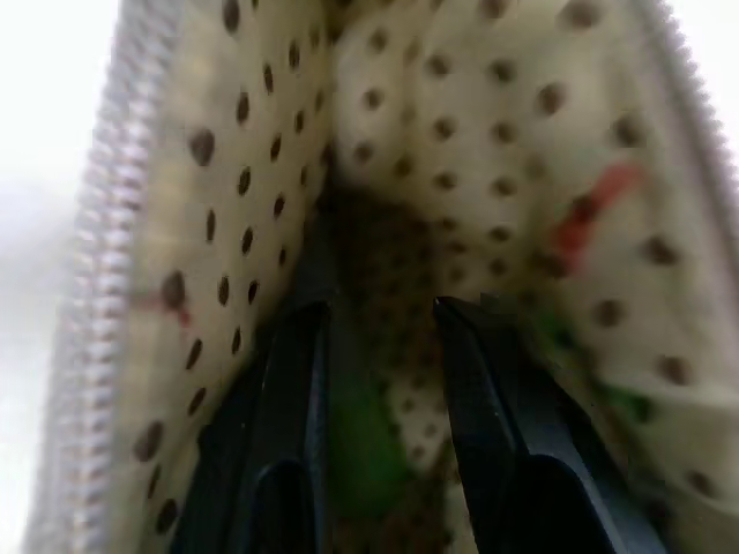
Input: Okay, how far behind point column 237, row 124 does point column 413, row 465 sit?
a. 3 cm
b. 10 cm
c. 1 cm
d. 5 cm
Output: d.
